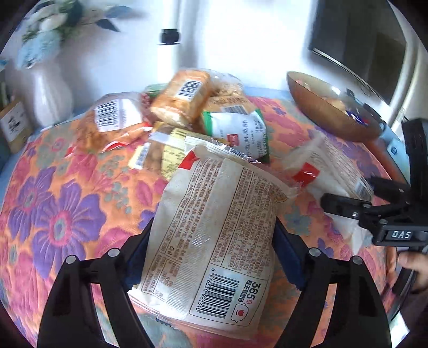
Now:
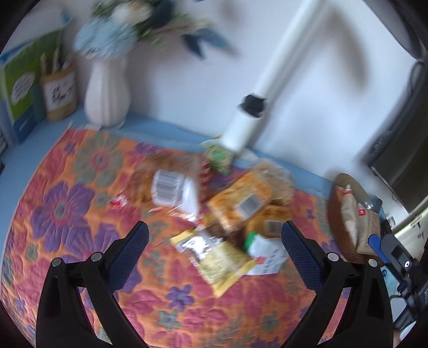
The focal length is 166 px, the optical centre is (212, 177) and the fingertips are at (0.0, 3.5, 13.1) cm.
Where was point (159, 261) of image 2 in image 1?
[121, 190]
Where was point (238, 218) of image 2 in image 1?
[181, 104]
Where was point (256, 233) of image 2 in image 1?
[210, 112]
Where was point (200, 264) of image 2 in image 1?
[163, 168]
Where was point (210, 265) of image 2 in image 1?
[173, 162]
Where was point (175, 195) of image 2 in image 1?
[117, 116]
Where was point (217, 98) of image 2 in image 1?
[142, 55]
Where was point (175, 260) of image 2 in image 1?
[139, 182]
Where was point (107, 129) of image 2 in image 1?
[59, 123]
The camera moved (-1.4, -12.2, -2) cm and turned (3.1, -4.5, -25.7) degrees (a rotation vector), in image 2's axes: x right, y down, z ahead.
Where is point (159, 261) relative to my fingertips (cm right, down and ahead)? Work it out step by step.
Same point in image 1: (121, 190)
Lens distortion: too large to triangulate
Depth by eye ≈ 17.8 cm
Right of the camera ≈ -6.6 cm
Down from the camera ≈ 10.3 cm
From the fingertips = (right, down, depth) - fingertips = (-6.6, 10.3, 17.8) - (0.0, 3.5, 13.1) = (-6.6, 6.8, 4.7) cm
Between the fingers? no
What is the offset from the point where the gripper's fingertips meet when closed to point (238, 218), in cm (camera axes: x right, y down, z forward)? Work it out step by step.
Same point in image 1: (181, 104)
Lens distortion: small
Without the rotation = (181, 104) rotated by (-3.1, 4.5, 25.7) degrees = (226, 111)
Shift in y = 111 - 218 = -107 px
Pixels from centre = 111 - 177 = -66 px
Depth = (focal length * move down - pixels from centre * move ahead) / shift = (166 * (-12.2) - (-66) * (-2)) / (-107) = (-2025.2 - 132) / (-107) = -2157.2 / (-107) = 20.2 cm
Right of the camera ≈ 3.2 cm
Down from the camera ≈ 5.2 cm
From the fingertips = (right, down, depth) - fingertips = (3.2, 5.2, 20.2) - (0.0, 3.5, 13.1) = (3.2, 1.7, 7.1) cm
Between the fingers? no
